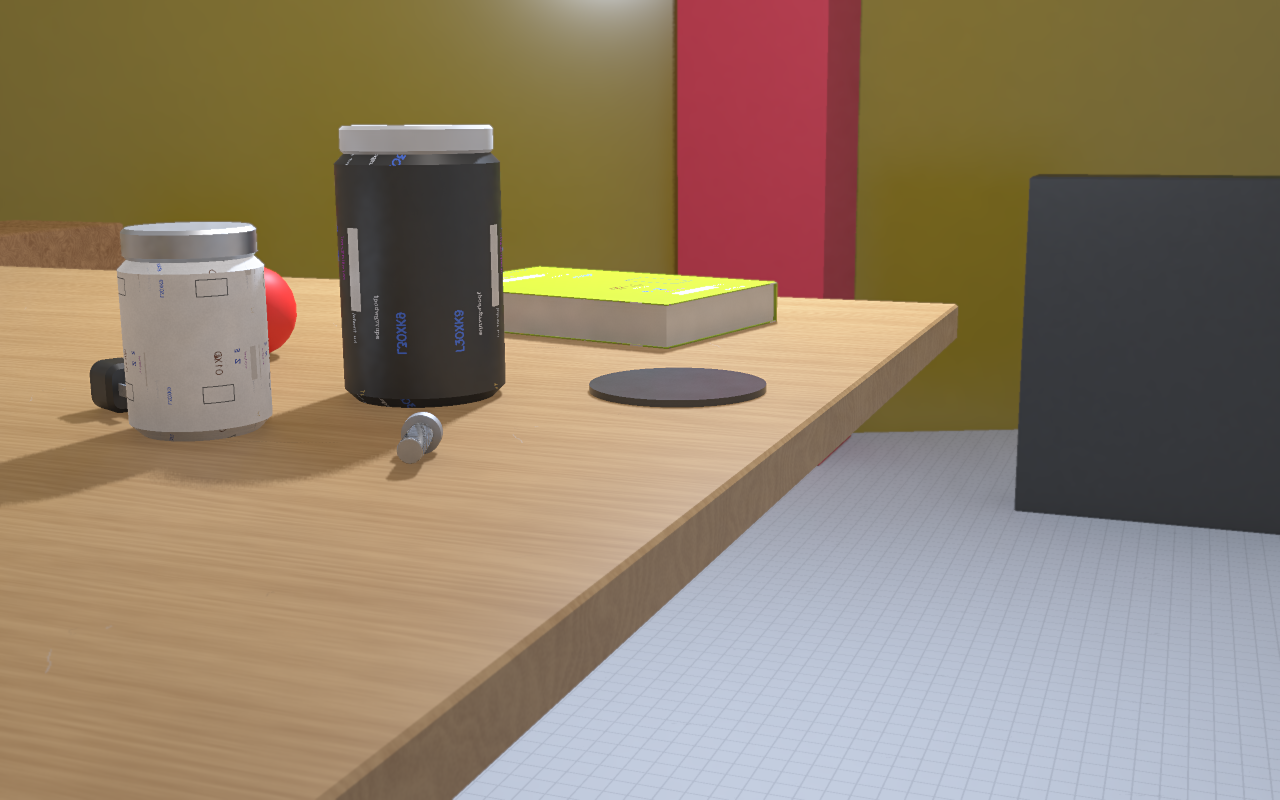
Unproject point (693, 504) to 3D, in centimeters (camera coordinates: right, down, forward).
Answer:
(2.1, 4.2, 56.1)

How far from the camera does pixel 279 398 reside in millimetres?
783

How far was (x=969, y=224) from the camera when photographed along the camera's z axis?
3.637 metres

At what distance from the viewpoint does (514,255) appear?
3.583 m

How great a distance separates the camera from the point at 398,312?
0.739 meters

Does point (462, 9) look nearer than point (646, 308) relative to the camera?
No

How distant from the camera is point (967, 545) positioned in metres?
2.741

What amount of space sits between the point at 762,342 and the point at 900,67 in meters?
2.763

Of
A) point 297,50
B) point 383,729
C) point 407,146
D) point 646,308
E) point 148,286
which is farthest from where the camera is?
point 297,50

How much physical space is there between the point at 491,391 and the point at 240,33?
2952 mm

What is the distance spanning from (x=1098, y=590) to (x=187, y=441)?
209.3 cm

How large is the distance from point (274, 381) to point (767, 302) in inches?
15.31

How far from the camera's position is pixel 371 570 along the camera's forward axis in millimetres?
482

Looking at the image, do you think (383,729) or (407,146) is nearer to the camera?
(383,729)

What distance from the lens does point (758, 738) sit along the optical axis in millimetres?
1893

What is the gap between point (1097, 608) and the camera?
7.823 ft

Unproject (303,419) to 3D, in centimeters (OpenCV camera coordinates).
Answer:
(-17.4, 1.0, 72.7)
